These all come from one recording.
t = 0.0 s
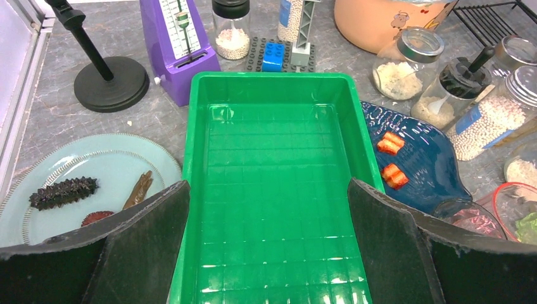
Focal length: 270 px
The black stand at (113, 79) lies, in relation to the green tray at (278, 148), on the left side of it in the image.
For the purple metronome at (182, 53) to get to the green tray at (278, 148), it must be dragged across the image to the right.
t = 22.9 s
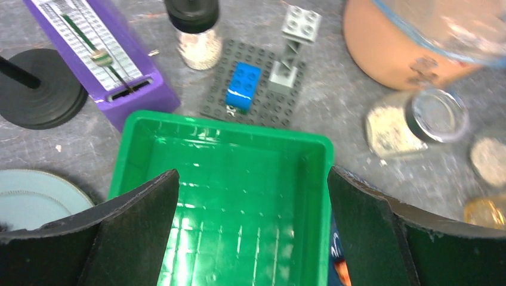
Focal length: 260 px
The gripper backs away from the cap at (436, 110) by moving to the left.
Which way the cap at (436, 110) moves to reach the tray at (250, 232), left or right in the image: left.
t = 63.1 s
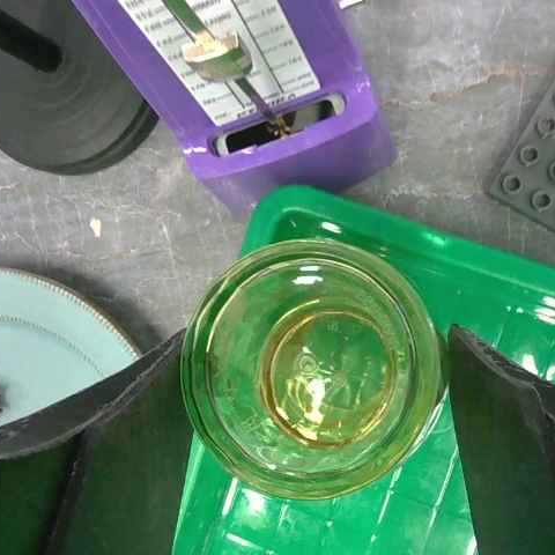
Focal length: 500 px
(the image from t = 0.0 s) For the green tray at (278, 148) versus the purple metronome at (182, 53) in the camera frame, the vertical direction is down.
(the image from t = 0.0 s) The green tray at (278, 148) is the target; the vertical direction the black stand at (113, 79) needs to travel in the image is down.
